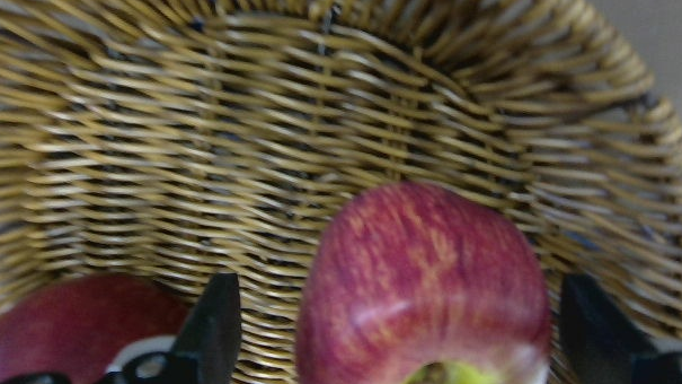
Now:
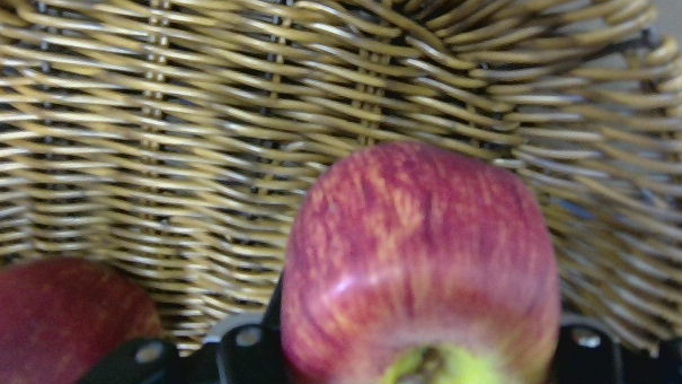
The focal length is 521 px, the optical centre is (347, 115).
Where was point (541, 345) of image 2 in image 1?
moved
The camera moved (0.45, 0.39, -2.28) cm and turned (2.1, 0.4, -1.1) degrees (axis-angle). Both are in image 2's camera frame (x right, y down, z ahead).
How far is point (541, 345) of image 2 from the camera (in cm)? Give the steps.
Match in image 1: it moved, so can't triangulate
Depth ≈ 10.2 cm
